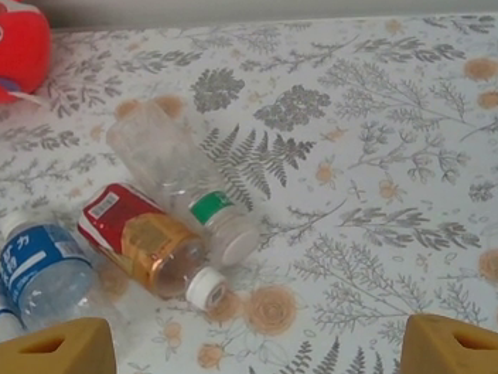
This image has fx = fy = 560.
In which direction and by how much should the end effector translate sideways to align with the white-capped bottle located at [170, 167], in millimetres? Roughly is fine.
Left by 73 mm.
After going 150 mm forward, am I still short of the white-capped bottle located at [170, 167]?
Yes.
